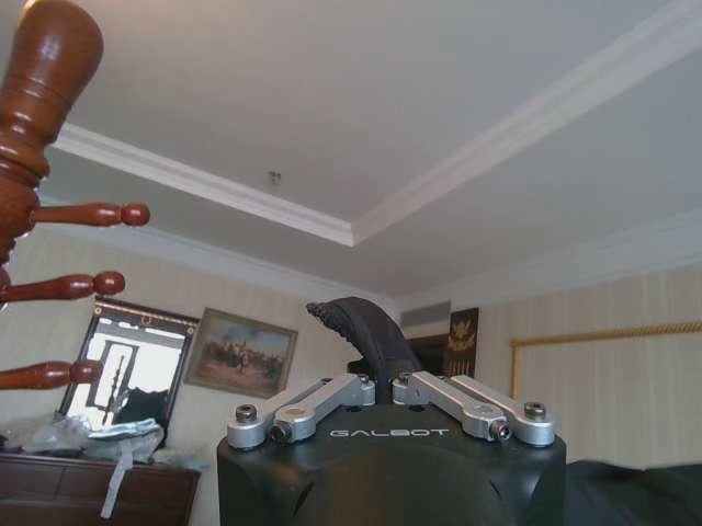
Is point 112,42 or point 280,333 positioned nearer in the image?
point 112,42

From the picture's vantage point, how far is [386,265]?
11.080 ft

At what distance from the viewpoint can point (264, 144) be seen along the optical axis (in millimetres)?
2247

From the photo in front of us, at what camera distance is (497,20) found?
53.78 inches

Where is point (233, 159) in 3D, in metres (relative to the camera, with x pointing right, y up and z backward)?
(-0.681, 0.618, -2.442)

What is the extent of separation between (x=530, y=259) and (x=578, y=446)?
1.165 meters

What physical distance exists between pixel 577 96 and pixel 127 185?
250.2 cm

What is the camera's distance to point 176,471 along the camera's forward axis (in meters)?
2.724

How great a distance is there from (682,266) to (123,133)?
9.628ft

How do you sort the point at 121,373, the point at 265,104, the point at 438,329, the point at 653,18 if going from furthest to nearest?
1. the point at 438,329
2. the point at 121,373
3. the point at 265,104
4. the point at 653,18

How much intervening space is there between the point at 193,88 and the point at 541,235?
1983 millimetres

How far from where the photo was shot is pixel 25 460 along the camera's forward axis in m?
2.412

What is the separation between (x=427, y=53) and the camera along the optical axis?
5.036 ft

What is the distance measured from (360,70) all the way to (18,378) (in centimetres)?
155.3

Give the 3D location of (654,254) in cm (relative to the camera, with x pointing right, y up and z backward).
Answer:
(151.4, 6.9, -216.0)

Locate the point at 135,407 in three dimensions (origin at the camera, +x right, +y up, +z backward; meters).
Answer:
(-1.562, -0.994, -3.075)

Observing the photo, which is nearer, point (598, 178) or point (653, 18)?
point (653, 18)

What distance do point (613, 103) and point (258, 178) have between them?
1.857m

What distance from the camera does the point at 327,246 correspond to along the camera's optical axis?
317.6 cm

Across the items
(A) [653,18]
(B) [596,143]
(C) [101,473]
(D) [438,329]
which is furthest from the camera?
(D) [438,329]

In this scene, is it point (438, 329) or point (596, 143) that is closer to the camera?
point (596, 143)

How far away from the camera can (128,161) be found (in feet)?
8.201

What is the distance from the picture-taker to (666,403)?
6.303 ft
